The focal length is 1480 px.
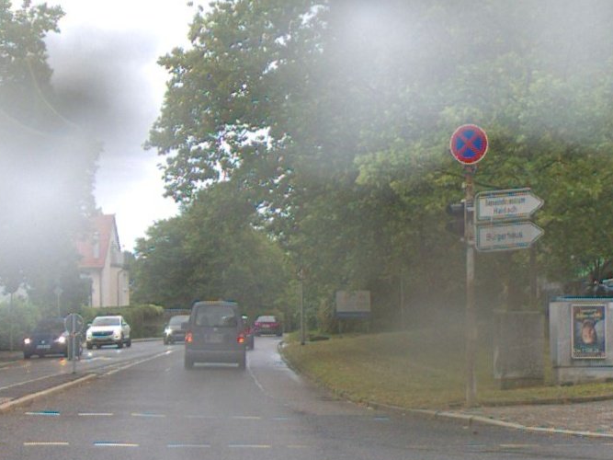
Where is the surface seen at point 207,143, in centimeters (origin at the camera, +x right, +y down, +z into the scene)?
(-298, -243, 4440)

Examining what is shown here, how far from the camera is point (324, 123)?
41.7 m

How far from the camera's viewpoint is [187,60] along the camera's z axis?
4305cm

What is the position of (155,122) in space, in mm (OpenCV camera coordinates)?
(-4787, -3217, 47264)

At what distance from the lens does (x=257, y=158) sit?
46241 millimetres

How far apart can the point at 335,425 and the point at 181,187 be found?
2757 centimetres

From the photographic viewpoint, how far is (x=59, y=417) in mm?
20689

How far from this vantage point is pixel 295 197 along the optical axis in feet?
144

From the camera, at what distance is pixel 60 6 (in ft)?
190

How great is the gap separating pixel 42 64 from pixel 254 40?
1380 centimetres

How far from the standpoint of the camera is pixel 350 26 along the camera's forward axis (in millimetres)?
40553

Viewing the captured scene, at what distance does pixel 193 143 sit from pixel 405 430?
91.4 ft

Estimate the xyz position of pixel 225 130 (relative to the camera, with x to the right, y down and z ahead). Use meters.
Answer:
(-2.42, -2.83, 44.56)

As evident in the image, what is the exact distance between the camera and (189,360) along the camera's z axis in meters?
40.9

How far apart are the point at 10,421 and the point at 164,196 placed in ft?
90.9

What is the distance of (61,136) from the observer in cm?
5794
